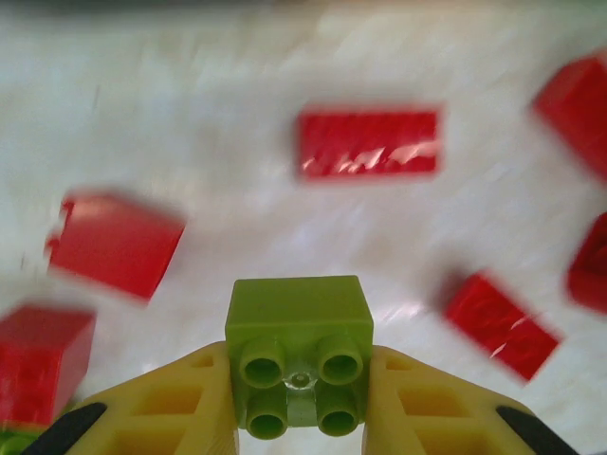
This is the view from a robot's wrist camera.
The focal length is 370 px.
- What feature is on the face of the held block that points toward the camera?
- It has four round, hollow studs arranged in a two-by-two pattern.
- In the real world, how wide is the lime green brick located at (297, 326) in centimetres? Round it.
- 3 centimeters.
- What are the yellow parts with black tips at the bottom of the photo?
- They are the fingers of the gripper.
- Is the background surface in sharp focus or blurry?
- Blurry
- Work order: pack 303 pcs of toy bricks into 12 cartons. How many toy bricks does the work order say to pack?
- The work order says to pack 303 pcs of toy bricks.
